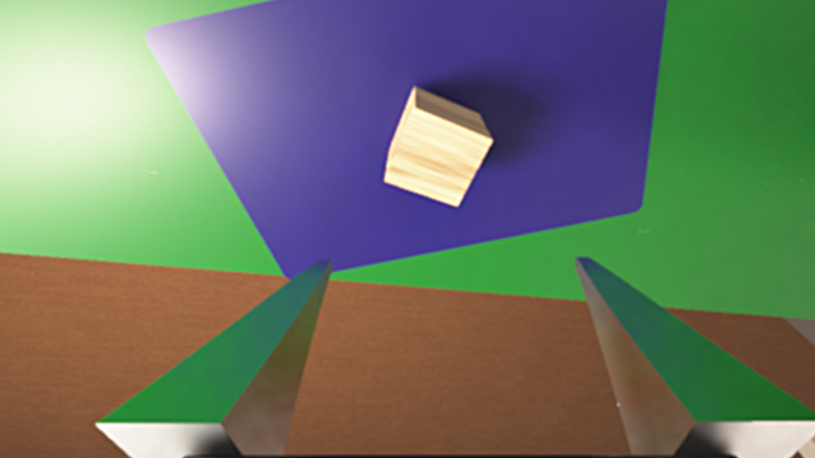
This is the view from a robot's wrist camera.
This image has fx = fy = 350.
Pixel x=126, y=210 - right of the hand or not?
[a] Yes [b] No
[b] No
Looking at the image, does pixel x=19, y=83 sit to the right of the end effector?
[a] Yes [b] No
[b] No
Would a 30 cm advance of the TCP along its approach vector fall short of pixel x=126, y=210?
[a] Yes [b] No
[b] No
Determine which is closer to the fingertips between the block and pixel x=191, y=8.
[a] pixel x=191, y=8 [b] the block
[b] the block
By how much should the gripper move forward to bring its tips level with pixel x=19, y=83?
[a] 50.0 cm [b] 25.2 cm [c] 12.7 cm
[c] 12.7 cm
